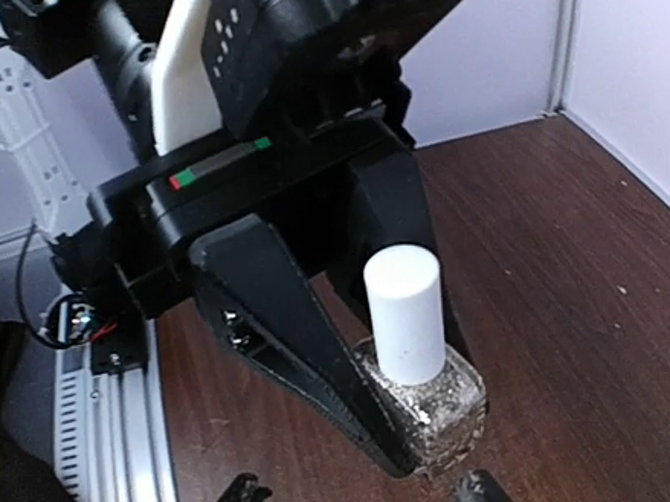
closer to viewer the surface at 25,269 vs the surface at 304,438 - The surface at 304,438
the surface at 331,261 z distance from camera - 18.0 centimeters
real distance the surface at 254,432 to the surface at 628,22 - 74.0 centimeters
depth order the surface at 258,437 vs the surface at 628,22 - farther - The surface at 628,22
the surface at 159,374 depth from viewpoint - 52.9 centimeters
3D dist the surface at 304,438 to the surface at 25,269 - 48.3 centimeters
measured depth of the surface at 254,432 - 47.7 centimeters
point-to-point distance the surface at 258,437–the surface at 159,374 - 13.6 centimeters
